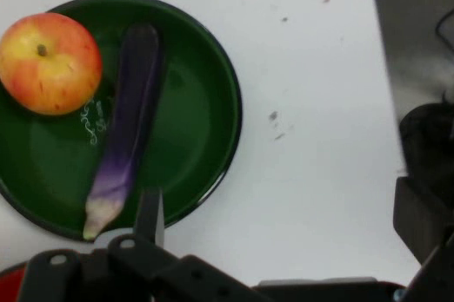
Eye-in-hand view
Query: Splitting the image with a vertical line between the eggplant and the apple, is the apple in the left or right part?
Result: left
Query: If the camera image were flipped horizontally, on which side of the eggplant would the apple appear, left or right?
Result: right
